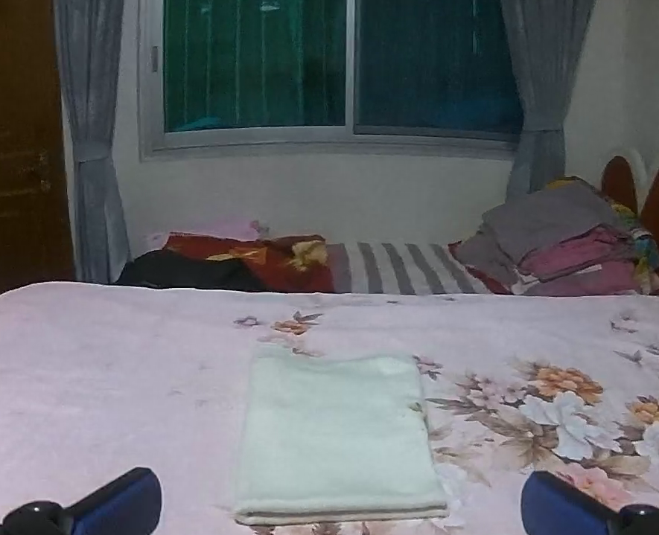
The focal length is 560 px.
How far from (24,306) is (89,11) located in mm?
1583

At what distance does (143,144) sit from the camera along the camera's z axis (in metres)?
2.232

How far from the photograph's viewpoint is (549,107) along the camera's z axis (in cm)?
218.6

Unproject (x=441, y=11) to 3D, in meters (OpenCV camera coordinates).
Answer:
(0.469, -1.122, 2.191)

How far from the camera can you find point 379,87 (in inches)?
89.39

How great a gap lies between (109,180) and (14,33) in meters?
0.844

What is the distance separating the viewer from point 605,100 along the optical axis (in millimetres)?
2206

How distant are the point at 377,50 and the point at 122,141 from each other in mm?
1130

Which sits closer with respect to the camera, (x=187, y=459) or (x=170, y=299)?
(x=187, y=459)

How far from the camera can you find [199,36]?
2170 millimetres

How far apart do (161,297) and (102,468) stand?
1.508ft

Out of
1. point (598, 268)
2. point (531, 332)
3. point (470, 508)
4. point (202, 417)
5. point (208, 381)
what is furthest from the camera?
point (598, 268)

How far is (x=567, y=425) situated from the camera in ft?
1.863

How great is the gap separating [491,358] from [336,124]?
174.4 centimetres

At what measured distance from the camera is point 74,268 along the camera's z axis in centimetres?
224.4

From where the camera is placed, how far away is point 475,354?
2.447ft

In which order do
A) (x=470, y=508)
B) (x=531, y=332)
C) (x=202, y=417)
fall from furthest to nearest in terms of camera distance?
1. (x=531, y=332)
2. (x=202, y=417)
3. (x=470, y=508)

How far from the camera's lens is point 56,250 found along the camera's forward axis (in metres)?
2.244

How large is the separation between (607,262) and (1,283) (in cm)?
251.9

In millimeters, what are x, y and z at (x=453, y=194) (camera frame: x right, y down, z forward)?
(526, -321, 2343)

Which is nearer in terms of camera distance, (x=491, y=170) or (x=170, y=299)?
(x=170, y=299)

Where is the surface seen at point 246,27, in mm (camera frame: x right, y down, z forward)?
(-351, -1020, 2178)
